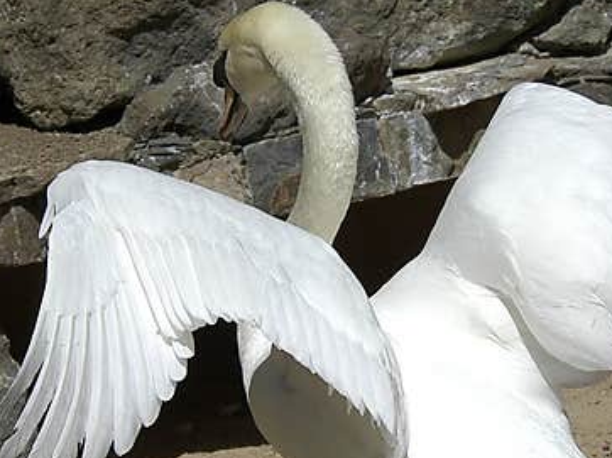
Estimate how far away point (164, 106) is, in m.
6.867
